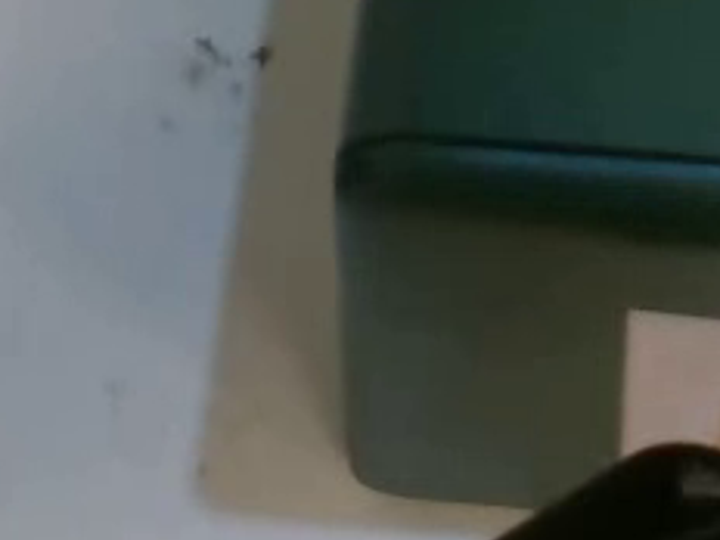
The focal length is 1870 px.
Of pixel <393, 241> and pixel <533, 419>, pixel <533, 419> is lower.
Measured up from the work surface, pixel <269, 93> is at 0.0 cm.
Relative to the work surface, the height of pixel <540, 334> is 11.1 cm.
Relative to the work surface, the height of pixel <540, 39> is 15.8 cm.
